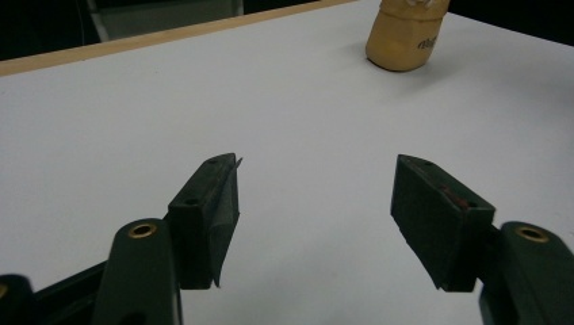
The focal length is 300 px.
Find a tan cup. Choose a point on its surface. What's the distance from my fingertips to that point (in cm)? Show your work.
Where the fingertips would meet: at (312, 182), depth ≈ 11.4 cm
Tan cup: at (405, 37), depth ≈ 32.7 cm
Forward = object depth - fingertip depth = 32.7 - 11.4 = 21.3 cm
Right of the fingertips ≈ 12.3 cm
Down from the fingertips ≈ -14.8 cm
Total distance = √(forward² + right² + down²) = √(21.3² + 12.3² + (-14.8)²) = 28.7 cm
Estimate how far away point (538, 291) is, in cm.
5.0
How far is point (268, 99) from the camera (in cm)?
29.9
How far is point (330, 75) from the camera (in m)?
0.34
